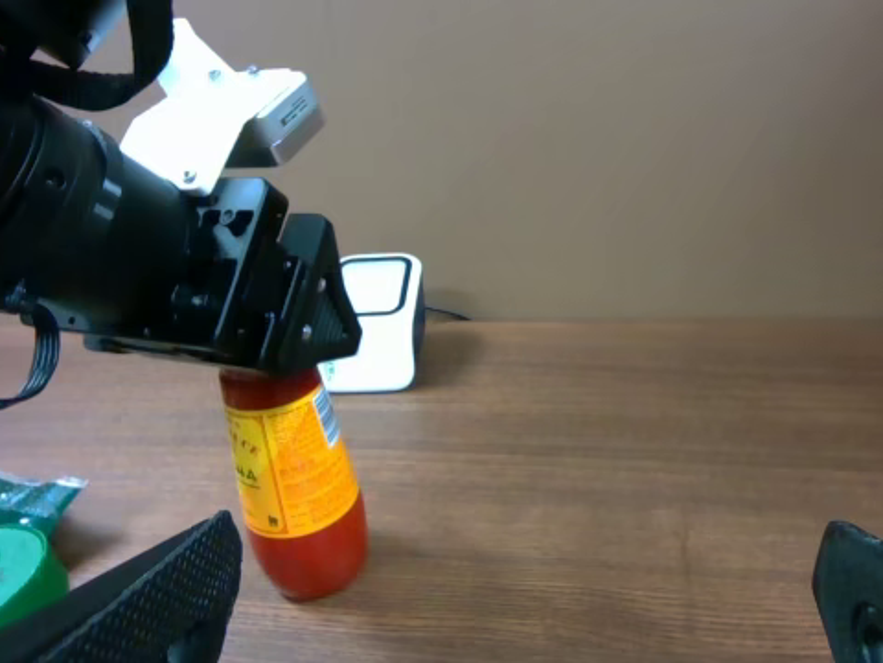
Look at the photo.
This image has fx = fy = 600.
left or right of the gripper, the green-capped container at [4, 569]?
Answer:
Left.
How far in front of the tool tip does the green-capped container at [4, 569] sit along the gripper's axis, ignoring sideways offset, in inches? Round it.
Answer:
Around 4in.
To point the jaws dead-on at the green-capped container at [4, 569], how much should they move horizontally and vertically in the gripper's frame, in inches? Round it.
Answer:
Left 8in; down 5in.
